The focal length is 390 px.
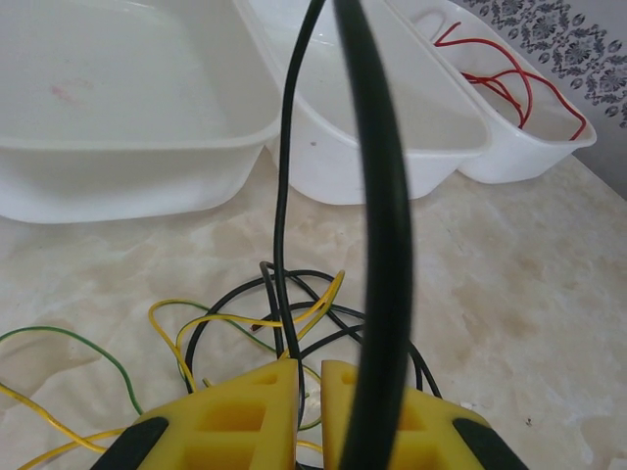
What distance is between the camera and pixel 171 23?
311 millimetres

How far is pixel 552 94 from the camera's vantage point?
399mm

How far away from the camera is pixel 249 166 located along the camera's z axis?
205mm

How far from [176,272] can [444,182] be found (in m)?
0.243

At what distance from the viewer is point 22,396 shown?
142 mm

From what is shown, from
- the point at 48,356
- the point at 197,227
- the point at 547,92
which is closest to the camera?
the point at 48,356

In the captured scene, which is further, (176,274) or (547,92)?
(547,92)

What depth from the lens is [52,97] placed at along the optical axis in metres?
0.225

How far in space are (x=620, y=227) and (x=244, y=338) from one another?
0.441 metres

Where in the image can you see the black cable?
[279, 215]

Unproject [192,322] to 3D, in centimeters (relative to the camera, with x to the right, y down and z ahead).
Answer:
(-5.4, 4.0, 18.1)

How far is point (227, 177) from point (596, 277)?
1.100ft

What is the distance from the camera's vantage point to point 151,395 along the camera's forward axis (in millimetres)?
158

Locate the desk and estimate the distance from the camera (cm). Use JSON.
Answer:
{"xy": [549, 294], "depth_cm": 29.8}

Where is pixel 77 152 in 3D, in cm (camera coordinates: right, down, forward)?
(-8.2, -3.1, 13.7)

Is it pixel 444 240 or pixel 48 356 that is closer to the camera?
pixel 48 356

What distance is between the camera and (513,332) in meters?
0.258

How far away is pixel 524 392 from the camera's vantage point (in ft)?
0.759
